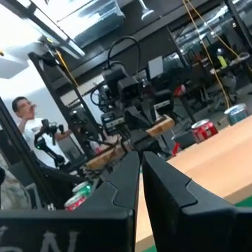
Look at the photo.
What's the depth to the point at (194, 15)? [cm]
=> 216.9 cm.
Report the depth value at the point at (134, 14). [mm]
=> 2170 mm.
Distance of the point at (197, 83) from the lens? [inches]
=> 74.8 in.
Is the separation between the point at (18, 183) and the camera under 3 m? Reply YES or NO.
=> YES.
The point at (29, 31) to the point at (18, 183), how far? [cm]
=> 129.1 cm.
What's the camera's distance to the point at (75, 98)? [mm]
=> 2009 mm.
